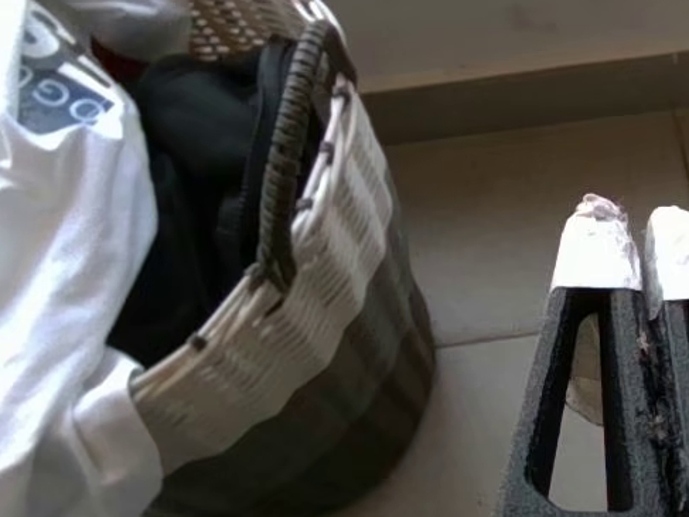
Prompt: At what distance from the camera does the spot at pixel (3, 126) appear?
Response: 44.3 cm

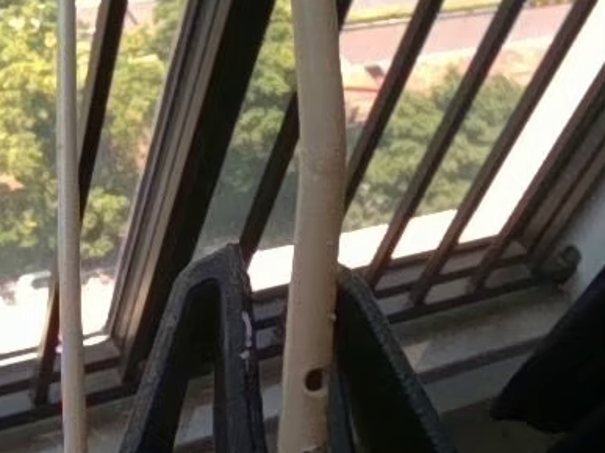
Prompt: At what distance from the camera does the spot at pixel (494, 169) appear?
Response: 147.0 cm

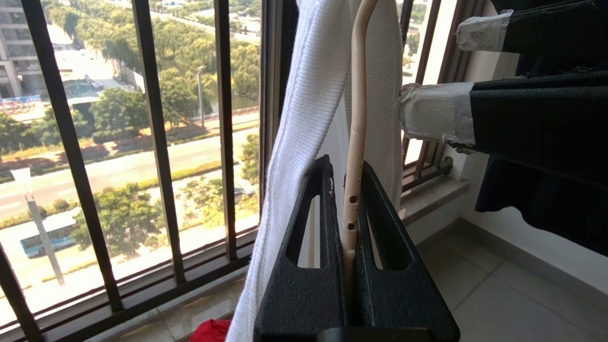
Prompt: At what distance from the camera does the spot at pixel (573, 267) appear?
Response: 119.5 cm

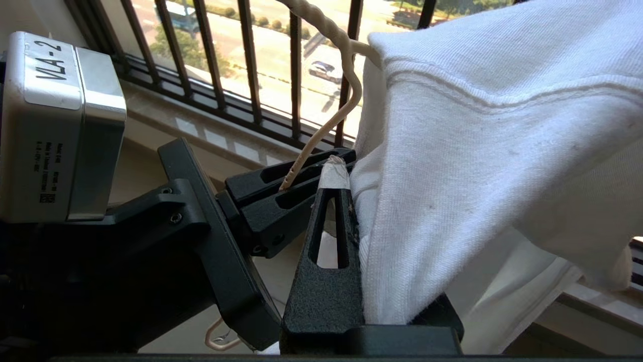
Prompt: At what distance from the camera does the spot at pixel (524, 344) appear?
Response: 86.9 cm

